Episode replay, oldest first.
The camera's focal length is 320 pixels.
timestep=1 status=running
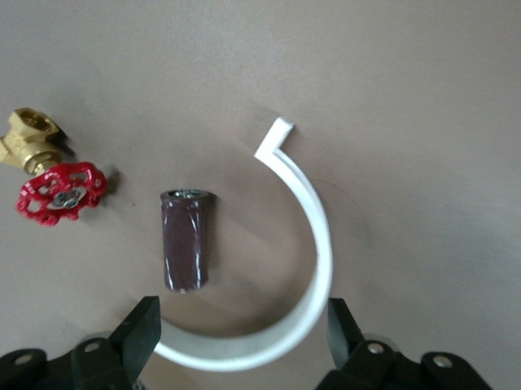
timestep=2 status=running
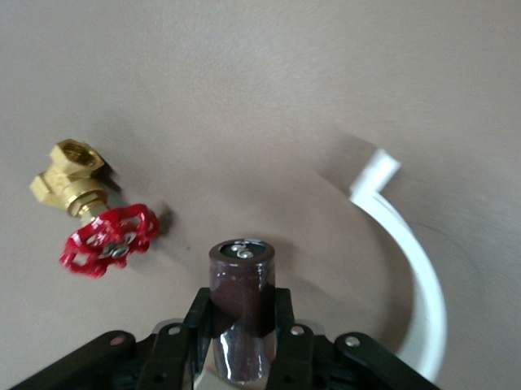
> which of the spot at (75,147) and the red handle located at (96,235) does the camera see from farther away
The spot at (75,147).
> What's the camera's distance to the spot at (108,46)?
Its depth is about 0.175 m.
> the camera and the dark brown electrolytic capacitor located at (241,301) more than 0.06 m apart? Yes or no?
yes
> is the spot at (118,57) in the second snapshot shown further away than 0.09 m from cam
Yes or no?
yes
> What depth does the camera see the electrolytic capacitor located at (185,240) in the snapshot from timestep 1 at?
It's about 0.196 m away.
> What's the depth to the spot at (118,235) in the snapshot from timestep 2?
Roughly 0.154 m from the viewpoint.
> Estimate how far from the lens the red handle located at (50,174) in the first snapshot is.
0.179 m.
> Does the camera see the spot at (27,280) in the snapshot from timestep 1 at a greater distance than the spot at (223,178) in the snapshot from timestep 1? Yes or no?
yes
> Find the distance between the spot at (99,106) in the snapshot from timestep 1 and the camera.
The spot at (99,106) in the snapshot from timestep 1 sits about 0.210 m away.
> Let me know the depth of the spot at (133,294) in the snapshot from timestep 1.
Roughly 0.240 m from the viewpoint.
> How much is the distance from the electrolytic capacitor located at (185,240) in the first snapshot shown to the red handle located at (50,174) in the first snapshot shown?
Roughly 0.085 m in a straight line.
